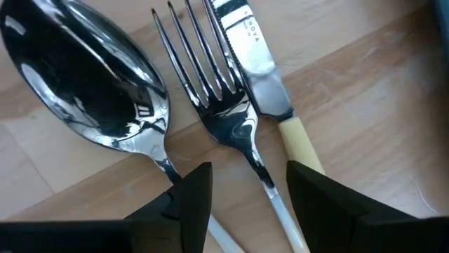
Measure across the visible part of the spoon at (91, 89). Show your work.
Actual size ≈ 4.0 cm
Edge pixels: (61, 120), (136, 45)
Apparent size = sqrt((136 - 61)^2 + (120 - 45)^2) = 106 px
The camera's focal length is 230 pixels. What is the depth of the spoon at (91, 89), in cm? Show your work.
Depth = focal length * actual size / apparent size = 230 * 4.0 / 106 = 8.7 cm
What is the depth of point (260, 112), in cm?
10.9
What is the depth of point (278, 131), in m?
0.115
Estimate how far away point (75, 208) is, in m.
0.108
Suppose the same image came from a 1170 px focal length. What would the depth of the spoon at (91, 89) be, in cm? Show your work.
Depth = focal length * actual size / apparent size = 1170 * 4.0 / 106 = 44.2 cm
